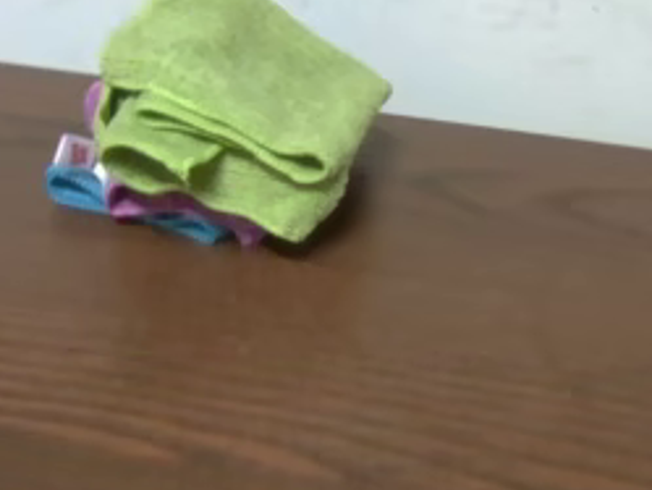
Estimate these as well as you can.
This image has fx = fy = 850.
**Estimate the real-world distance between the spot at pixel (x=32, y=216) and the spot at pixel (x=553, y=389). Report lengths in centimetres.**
28.7 centimetres

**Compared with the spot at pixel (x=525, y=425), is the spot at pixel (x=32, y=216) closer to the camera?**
no

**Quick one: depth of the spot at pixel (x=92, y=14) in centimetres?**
It's roughly 65.0 centimetres from the lens.

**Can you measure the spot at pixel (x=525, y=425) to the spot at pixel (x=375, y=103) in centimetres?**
The distance is about 21.2 centimetres.

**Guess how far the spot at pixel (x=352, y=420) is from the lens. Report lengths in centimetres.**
That's 35.0 centimetres.

